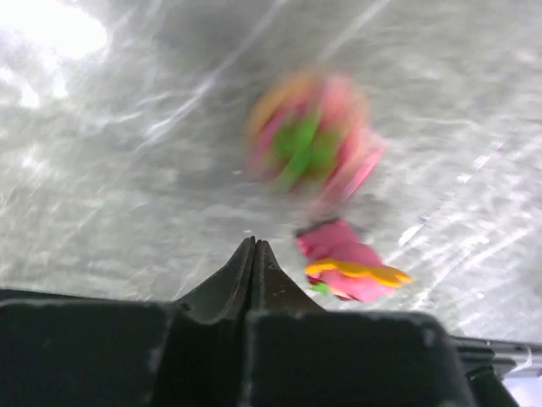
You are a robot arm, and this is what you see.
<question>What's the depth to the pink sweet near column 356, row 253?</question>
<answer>186 mm</answer>
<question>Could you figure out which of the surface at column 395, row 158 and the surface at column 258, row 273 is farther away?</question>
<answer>the surface at column 395, row 158</answer>
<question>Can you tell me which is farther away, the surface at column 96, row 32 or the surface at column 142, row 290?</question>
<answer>the surface at column 142, row 290</answer>
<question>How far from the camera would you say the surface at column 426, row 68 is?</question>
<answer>166 mm</answer>
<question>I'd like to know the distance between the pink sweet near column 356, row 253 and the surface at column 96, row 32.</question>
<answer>159 mm</answer>
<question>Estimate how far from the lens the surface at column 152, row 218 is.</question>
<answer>181 mm</answer>
